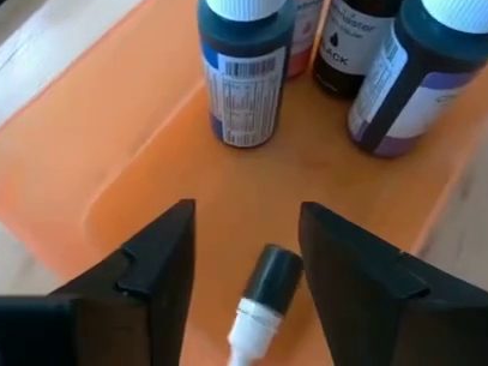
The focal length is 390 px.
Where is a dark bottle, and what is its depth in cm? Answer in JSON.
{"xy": [450, 34], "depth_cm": 11.8}
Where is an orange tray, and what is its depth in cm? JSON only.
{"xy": [109, 150], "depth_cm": 19.6}
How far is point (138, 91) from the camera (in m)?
0.21
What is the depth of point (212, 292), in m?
0.16
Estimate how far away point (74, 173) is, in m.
0.19
